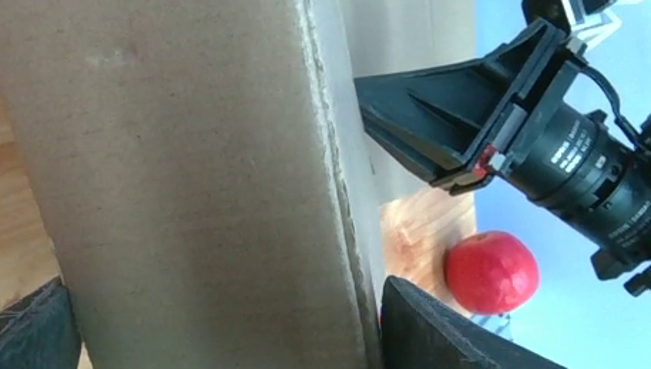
depth of the point at (473, 121) relative to the point at (69, 268), how much more
(in cm) Round it.
About 24 cm.
Give me the range from the camera to the point at (158, 64). (in cm) Round it.
About 11 cm.
For my depth test, please say which of the point at (93, 61) and the point at (631, 245) is the farther object.
The point at (631, 245).
